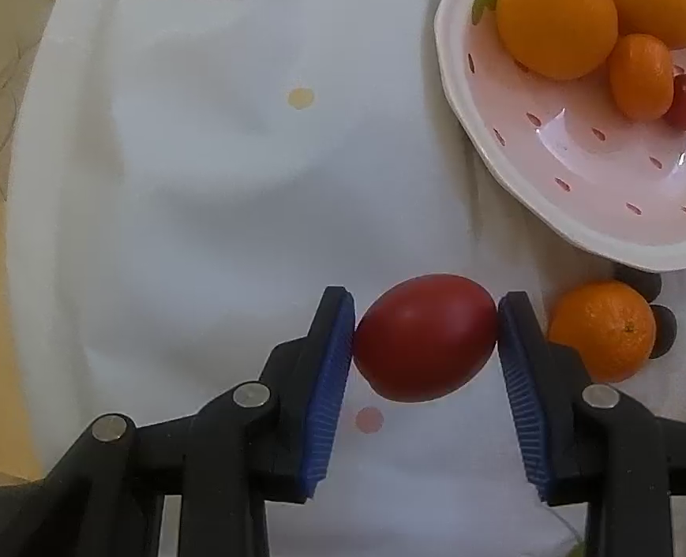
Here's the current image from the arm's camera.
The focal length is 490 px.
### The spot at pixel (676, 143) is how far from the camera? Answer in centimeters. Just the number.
20.9

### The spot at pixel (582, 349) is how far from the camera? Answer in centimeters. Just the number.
16.6

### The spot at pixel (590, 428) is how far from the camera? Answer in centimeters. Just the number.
7.3

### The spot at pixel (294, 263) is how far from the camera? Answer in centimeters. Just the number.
17.4

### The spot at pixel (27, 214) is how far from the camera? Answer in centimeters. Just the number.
19.6

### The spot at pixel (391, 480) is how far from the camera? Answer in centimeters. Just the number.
16.8

